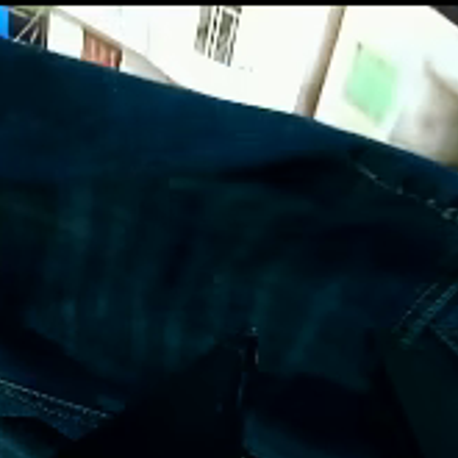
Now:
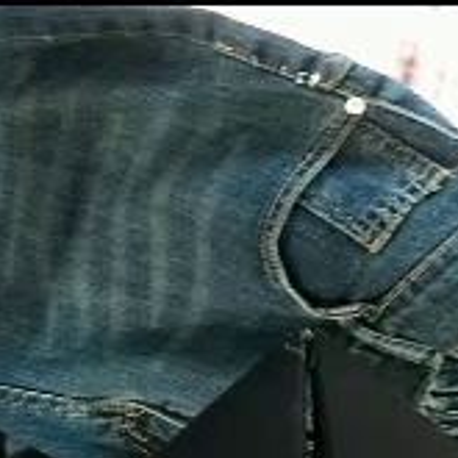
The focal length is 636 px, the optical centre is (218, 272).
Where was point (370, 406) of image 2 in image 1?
on the gripper
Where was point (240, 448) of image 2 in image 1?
on the gripper
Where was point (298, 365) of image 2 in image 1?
on the gripper
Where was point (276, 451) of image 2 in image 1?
on the gripper
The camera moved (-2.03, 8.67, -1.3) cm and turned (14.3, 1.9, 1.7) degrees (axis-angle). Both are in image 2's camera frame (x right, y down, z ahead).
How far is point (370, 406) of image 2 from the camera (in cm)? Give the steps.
In image 1: it moves with the camera, so can't triangulate
Depth: about 11.7 cm
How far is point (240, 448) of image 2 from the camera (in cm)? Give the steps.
In image 1: it moves with the camera, so can't triangulate
Depth: about 10.3 cm
